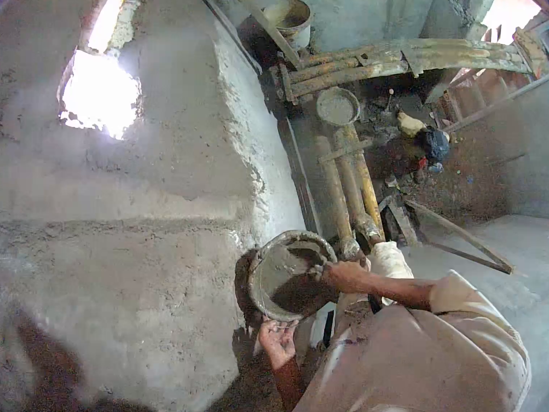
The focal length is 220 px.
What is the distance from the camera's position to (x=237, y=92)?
99.6cm

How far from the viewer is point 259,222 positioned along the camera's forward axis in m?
0.880

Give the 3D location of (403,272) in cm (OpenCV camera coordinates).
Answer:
(40.6, 20.6, 59.5)

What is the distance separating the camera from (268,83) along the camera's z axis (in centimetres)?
149.7

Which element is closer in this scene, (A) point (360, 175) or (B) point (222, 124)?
(B) point (222, 124)

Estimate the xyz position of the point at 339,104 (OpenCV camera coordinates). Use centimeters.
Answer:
(40.0, -63.0, 124.0)

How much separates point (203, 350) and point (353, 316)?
0.379 metres

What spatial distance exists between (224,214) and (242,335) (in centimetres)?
36.1

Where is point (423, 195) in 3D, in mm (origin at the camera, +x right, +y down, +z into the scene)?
(1902, -157, 2382)

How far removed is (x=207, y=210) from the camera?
55.5 centimetres

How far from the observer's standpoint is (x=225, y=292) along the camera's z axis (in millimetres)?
555

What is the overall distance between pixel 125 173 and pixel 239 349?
0.522 meters

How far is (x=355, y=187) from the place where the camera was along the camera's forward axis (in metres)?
1.341

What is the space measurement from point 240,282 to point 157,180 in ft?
1.269

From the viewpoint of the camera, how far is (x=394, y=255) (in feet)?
2.362

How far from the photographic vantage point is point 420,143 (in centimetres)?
240.5

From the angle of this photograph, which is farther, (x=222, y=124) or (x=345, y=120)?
(x=345, y=120)

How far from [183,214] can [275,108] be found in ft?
4.531

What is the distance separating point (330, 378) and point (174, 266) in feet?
1.170

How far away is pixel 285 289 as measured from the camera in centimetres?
65.5
